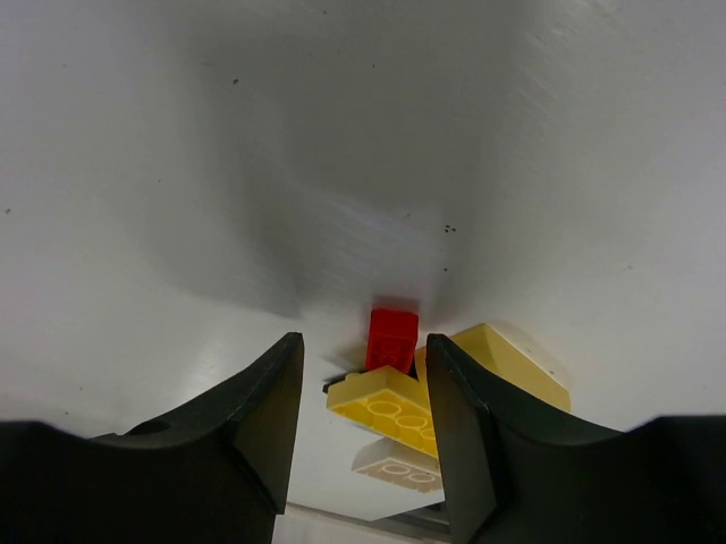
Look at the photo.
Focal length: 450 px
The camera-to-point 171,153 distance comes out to 11 cm.
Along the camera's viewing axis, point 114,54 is 9 cm out.
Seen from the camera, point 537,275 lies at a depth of 13 cm.
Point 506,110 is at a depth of 9 cm.
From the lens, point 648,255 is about 12 cm away.
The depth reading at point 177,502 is 5 cm.
